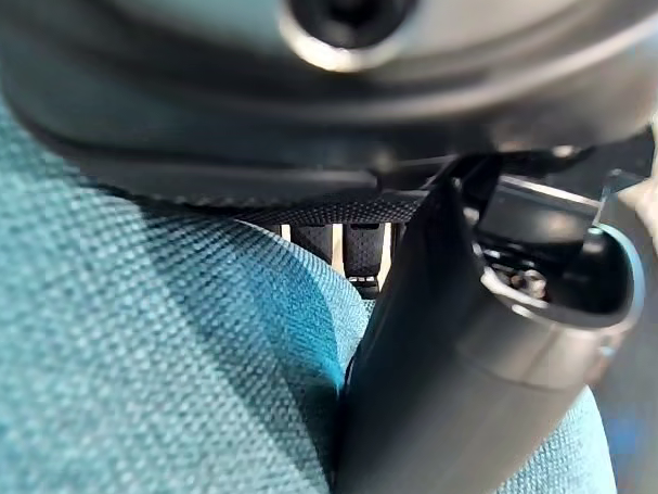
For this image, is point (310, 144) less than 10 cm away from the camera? yes
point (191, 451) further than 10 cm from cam no
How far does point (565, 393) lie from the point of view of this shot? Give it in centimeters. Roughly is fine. Its depth is about 6 cm.
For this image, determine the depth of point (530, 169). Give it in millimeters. Its depth is about 63 mm.
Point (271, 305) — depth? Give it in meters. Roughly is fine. 0.08 m or so.
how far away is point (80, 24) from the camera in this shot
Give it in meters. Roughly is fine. The camera is 0.05 m from point (80, 24).
